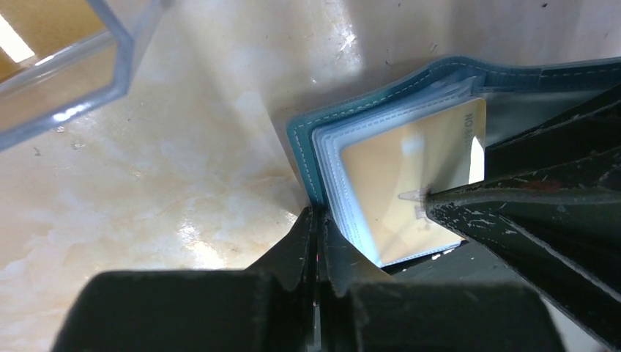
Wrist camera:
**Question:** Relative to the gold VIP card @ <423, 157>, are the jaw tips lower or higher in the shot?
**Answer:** lower

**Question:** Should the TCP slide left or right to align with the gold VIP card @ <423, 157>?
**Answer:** right

